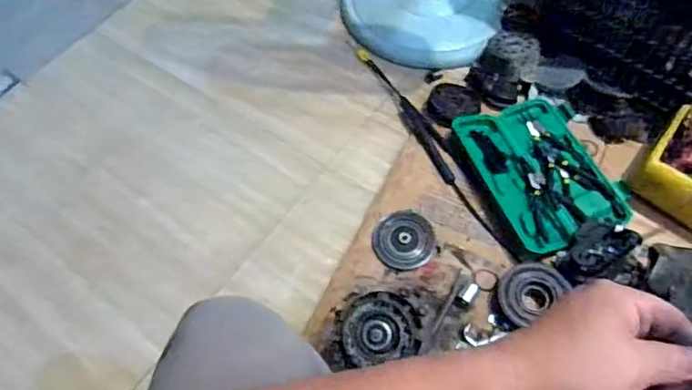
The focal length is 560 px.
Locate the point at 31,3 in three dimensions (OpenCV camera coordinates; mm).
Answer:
(-751, -457, 1331)

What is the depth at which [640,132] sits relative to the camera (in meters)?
1.010

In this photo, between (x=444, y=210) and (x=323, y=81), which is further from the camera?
(x=323, y=81)

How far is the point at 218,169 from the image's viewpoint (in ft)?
3.565

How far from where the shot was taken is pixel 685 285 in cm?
85.8

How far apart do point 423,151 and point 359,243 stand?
0.737 feet

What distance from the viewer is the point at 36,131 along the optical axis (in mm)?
1135

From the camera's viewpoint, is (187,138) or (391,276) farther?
(187,138)

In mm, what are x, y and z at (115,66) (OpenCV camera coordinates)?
(-496, -275, 1199)

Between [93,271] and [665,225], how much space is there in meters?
0.985

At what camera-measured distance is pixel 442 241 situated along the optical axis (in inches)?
37.68

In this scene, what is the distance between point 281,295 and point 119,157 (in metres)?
0.461

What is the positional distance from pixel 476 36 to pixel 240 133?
1.776ft

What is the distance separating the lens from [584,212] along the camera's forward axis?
0.946 m

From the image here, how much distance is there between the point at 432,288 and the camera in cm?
92.2

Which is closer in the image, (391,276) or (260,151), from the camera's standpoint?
(391,276)

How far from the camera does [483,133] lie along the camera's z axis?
104.0 centimetres

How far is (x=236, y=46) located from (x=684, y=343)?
1.109 meters

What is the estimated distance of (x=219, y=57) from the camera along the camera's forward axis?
48.47 inches

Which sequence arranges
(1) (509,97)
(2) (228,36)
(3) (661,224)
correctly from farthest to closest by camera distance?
(2) (228,36), (1) (509,97), (3) (661,224)

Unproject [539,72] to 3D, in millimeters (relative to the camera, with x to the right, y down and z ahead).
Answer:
(377, -238, 1086)

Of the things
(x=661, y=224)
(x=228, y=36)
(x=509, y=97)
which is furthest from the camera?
(x=228, y=36)
